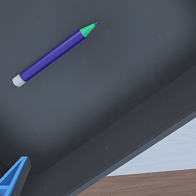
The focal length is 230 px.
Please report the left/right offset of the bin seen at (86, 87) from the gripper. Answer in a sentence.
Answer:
It's 2.7 cm to the left.
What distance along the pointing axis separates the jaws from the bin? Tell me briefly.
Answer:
Roughly 10.8 cm.
